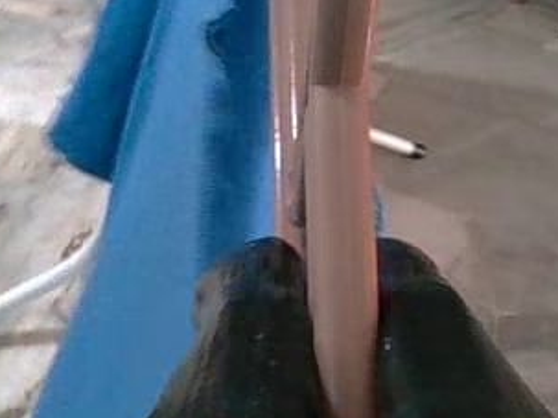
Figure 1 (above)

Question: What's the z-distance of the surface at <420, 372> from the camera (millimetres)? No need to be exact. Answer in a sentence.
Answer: The surface at <420, 372> is at a depth of 62 millimetres.

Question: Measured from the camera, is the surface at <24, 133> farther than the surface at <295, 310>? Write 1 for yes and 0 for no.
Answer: 1

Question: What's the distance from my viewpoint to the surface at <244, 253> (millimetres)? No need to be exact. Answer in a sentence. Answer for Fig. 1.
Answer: Seen from the camera, the surface at <244, 253> lies at a depth of 77 millimetres.

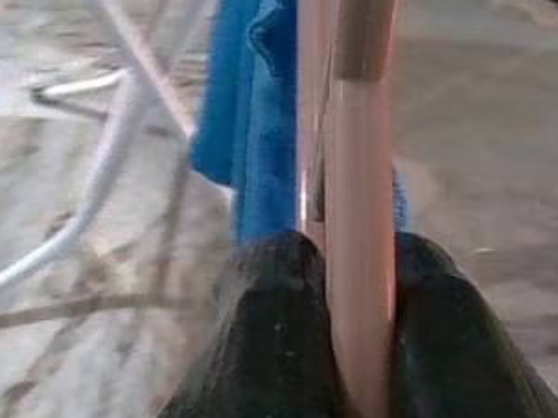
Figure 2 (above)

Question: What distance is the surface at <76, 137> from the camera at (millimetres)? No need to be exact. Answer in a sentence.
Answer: The surface at <76, 137> has a depth from the camera of 1251 millimetres.

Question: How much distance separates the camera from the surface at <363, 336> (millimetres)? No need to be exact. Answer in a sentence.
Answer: In camera coordinates, the surface at <363, 336> has a depth of 67 millimetres.

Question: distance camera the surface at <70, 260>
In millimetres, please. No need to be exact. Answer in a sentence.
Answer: The distance from the camera to the surface at <70, 260> comes out to 1058 millimetres.

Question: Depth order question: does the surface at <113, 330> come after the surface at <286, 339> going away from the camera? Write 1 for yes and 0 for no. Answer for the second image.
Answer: 1

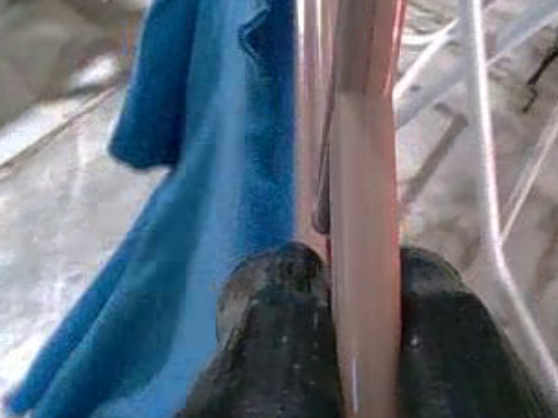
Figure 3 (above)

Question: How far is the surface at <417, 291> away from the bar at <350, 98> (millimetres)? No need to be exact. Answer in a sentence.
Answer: In the real scene, the surface at <417, 291> and the bar at <350, 98> are separated by 21 millimetres, point to point.

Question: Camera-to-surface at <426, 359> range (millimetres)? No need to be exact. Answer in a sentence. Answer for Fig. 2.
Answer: The surface at <426, 359> appears at a camera distance of 63 millimetres.

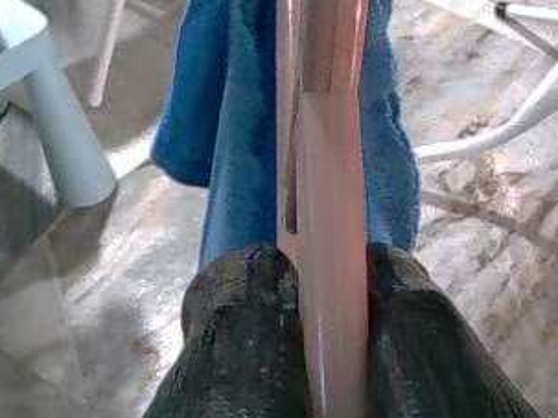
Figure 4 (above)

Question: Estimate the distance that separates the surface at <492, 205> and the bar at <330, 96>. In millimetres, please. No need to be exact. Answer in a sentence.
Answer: The distance separating the surface at <492, 205> and the bar at <330, 96> is roughly 1038 millimetres.

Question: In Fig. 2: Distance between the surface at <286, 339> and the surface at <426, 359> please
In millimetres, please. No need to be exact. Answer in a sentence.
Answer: In the real scene, the surface at <286, 339> and the surface at <426, 359> are separated by 12 millimetres, point to point.

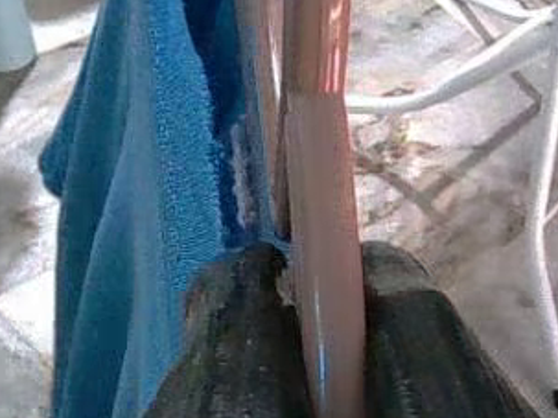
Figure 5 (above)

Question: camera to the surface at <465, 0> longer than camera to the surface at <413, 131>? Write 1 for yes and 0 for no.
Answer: 1

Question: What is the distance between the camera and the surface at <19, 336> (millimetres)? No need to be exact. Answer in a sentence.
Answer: Looking through the camera, the surface at <19, 336> is about 870 millimetres away.

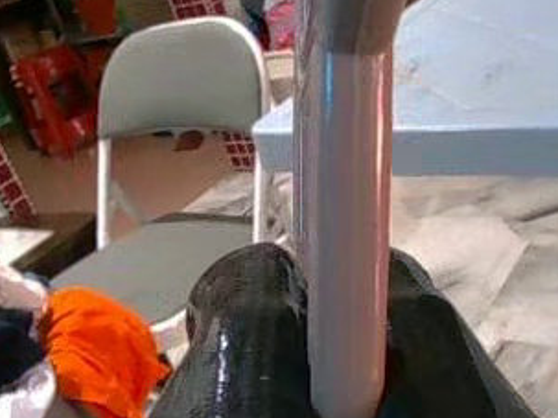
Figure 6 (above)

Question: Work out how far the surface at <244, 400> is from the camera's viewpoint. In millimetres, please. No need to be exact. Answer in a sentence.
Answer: The surface at <244, 400> sits 60 millimetres from the camera.

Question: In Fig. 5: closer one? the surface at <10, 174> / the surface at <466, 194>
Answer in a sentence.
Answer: Depth-wise, of the surface at <10, 174> and the surface at <466, 194>, the nearer is the surface at <10, 174>.

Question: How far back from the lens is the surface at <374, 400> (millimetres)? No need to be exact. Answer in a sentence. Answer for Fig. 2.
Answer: The surface at <374, 400> is at a depth of 65 millimetres.

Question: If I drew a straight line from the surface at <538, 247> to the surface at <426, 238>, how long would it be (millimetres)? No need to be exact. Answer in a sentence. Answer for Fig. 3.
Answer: In the real scene, the surface at <538, 247> and the surface at <426, 238> are separated by 180 millimetres, point to point.

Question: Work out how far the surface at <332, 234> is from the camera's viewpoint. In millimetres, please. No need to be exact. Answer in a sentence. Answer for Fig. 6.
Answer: The camera sees the surface at <332, 234> at a depth of 62 millimetres.

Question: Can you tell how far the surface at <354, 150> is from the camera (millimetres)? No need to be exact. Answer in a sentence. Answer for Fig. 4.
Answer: The range from the camera to the surface at <354, 150> is 81 millimetres.

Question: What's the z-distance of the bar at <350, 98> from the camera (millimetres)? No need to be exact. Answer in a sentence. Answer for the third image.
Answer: The bar at <350, 98> appears at a camera distance of 79 millimetres.

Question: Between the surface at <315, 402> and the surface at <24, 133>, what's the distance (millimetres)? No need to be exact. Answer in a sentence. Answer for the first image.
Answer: Measured in 3D, the distance from the surface at <315, 402> to the surface at <24, 133> is 1268 millimetres.

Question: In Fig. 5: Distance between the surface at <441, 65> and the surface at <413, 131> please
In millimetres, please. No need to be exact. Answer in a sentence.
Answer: The estimated distance from the surface at <413, 131> to the surface at <441, 65> is 171 millimetres.

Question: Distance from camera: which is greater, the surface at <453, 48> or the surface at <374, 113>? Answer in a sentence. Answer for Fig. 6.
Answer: Of the surface at <453, 48> and the surface at <374, 113>, the one with the larger depth is the surface at <453, 48>.

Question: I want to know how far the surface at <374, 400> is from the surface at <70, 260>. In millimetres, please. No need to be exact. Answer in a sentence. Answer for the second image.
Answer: The 3D distance between the surface at <374, 400> and the surface at <70, 260> comes to 1039 millimetres.

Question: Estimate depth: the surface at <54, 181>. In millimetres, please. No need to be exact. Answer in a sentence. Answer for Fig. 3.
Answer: The z-distance from the camera to the surface at <54, 181> is 1071 millimetres.

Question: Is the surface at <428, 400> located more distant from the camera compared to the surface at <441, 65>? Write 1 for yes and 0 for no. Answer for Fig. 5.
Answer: 0

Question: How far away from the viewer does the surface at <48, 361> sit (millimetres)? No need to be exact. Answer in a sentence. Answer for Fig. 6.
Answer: In camera coordinates, the surface at <48, 361> has a depth of 792 millimetres.

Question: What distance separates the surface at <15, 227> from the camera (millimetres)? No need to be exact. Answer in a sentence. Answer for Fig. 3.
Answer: The surface at <15, 227> sits 1011 millimetres from the camera.

